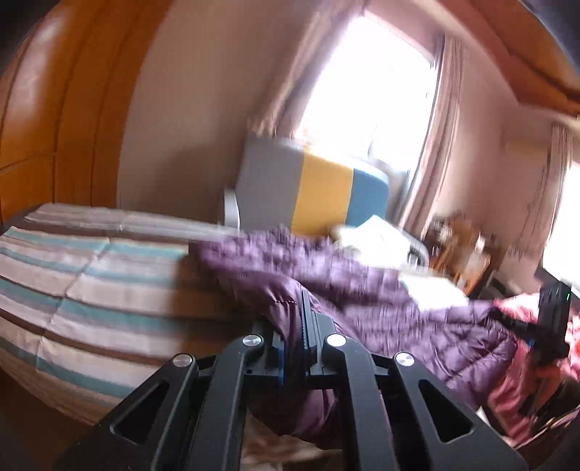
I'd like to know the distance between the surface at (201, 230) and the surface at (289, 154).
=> roughly 859 millimetres
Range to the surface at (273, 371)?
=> roughly 74 millimetres
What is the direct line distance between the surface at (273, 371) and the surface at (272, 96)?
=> roughly 1457 millimetres
